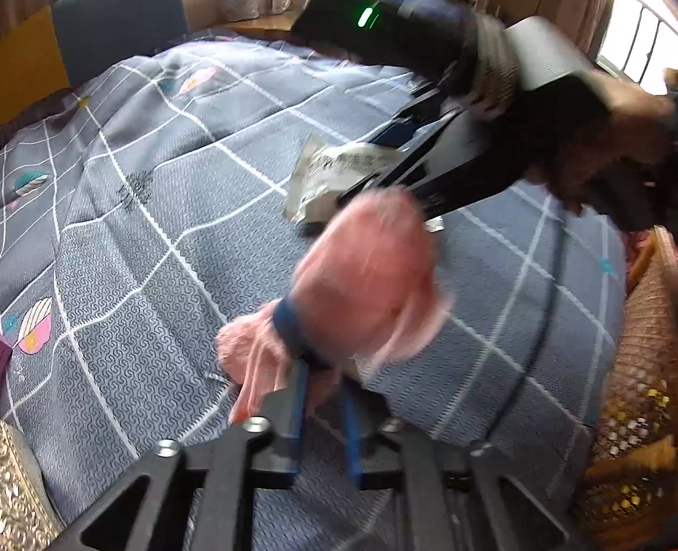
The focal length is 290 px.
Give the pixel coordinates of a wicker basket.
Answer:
[640,386]

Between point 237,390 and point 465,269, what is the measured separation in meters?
0.183

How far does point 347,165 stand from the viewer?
209 mm

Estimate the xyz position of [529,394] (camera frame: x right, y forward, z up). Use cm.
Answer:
(13.3, 15.9, -8.0)

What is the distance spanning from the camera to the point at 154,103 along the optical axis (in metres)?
0.298

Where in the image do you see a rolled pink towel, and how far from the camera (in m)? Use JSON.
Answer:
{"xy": [367, 280], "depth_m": 0.095}

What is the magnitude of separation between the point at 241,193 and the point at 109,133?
24.0 cm

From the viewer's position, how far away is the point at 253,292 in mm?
187

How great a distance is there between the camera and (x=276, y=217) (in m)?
0.225

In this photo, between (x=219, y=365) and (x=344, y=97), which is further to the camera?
(x=344, y=97)

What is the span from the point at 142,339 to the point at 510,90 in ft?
0.766

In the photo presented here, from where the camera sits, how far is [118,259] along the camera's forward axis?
0.187m

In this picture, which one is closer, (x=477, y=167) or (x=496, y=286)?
(x=477, y=167)

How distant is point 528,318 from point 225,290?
0.226 metres

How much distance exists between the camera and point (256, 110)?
31.2 centimetres

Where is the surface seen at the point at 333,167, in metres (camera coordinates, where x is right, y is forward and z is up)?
(-0.004, 0.210, 0.081)

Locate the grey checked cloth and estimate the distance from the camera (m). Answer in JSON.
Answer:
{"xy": [139, 252], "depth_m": 0.191}

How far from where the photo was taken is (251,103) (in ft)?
1.039

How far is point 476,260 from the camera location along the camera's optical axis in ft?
0.722

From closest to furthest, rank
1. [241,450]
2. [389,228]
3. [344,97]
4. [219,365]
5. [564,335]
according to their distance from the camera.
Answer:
1. [241,450]
2. [389,228]
3. [219,365]
4. [564,335]
5. [344,97]
